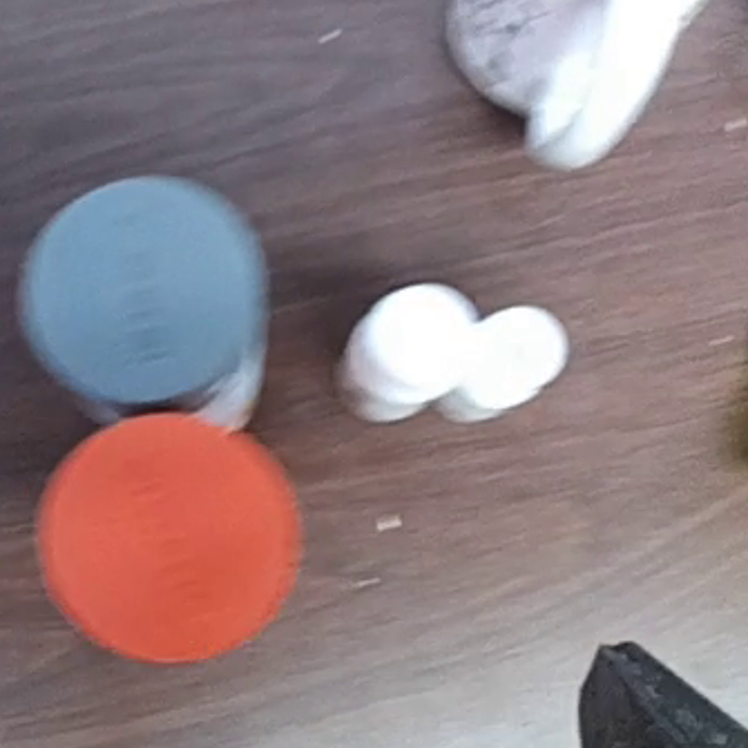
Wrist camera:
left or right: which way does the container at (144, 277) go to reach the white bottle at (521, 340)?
Right.

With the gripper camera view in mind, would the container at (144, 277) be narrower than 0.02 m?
No.

